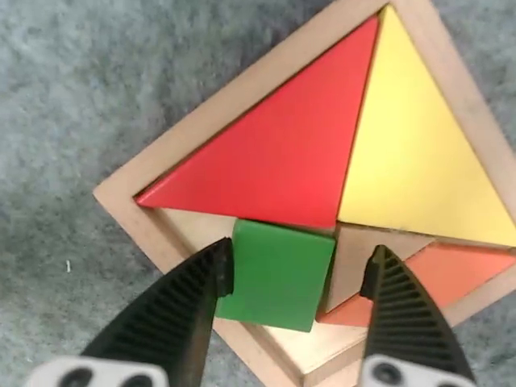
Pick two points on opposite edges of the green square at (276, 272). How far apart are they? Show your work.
Physical size: about 3.8 cm
Edge pixels: (267, 325), (285, 226)
Size in pixels = sqrt((285 - 267)^2 + (325 - 226)^2) = 101 px
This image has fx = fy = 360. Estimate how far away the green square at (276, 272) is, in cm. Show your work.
Depth = focal length * physical size / size in pixels = 360 * 3.8 / 101 = 13.5 cm
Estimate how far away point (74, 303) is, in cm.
14.6
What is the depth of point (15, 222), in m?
0.137
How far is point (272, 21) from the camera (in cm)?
12.1
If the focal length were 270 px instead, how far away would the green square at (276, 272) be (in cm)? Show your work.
Depth = focal length * physical size / size in pixels = 270 * 3.8 / 101 = 10.2 cm
